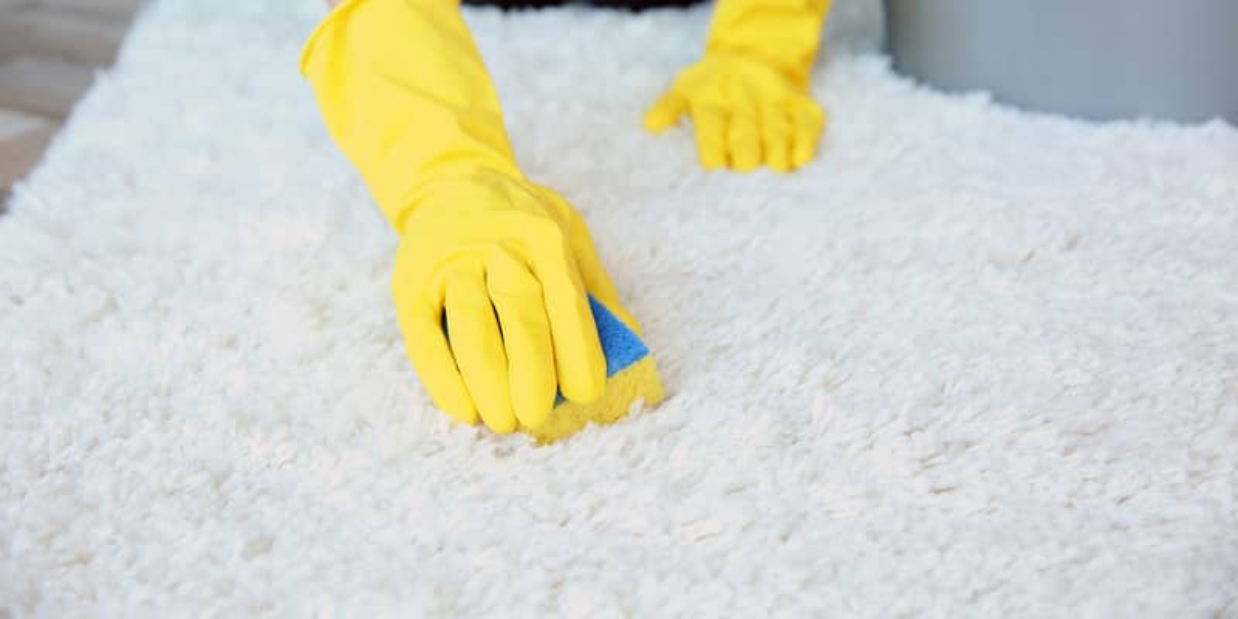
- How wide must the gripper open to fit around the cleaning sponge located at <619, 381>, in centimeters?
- My estimate is 7.0 cm.
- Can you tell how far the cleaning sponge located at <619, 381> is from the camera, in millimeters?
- Close to 849 mm.
